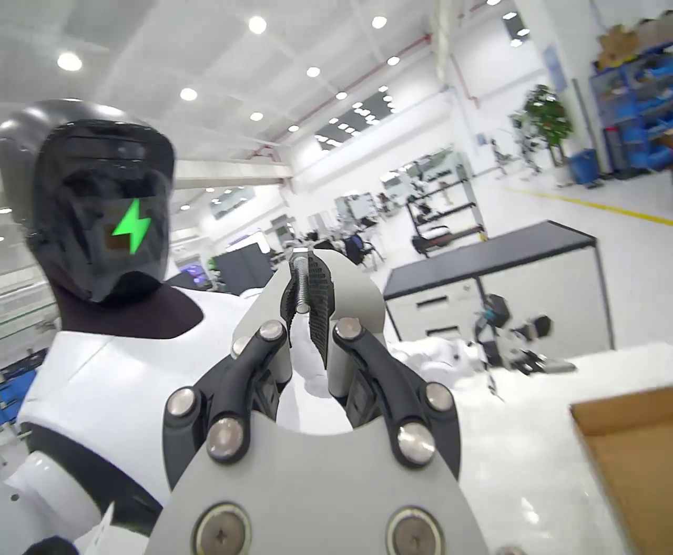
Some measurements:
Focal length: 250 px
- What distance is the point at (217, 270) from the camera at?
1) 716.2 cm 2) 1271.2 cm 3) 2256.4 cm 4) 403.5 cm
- 4) 403.5 cm
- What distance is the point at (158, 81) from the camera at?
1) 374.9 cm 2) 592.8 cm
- 1) 374.9 cm
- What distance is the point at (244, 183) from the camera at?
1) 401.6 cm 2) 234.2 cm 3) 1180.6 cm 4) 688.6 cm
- 4) 688.6 cm
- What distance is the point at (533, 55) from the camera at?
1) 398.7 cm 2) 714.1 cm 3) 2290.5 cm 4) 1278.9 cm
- 1) 398.7 cm
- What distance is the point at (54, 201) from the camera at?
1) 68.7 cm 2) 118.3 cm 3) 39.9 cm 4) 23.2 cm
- 4) 23.2 cm
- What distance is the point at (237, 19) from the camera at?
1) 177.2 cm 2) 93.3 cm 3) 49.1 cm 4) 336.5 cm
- 4) 336.5 cm
